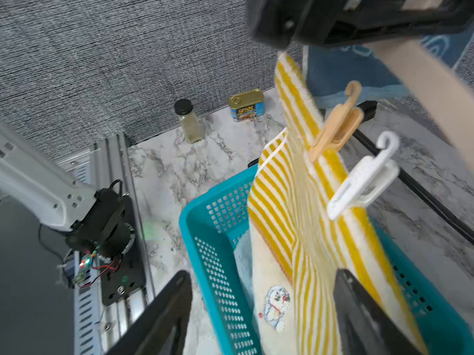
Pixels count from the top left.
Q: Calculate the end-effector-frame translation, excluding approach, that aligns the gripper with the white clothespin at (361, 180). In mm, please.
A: Move 58 millimeters to the right and 9 millimeters up.
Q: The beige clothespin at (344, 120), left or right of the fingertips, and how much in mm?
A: Estimate: 62 millimeters to the right.
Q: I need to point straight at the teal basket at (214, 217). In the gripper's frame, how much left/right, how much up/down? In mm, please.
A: To line the gripper up with the teal basket at (214, 217) in its own frame, it should move 94 millimeters to the left and 211 millimeters down.
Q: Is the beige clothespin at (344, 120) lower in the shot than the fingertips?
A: No.
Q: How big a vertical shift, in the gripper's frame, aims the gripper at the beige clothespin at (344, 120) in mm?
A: A correction of 24 millimeters up.
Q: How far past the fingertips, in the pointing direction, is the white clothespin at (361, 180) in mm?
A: Roughly 58 millimeters ahead of the tips.
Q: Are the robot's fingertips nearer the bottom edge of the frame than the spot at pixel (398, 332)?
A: No.
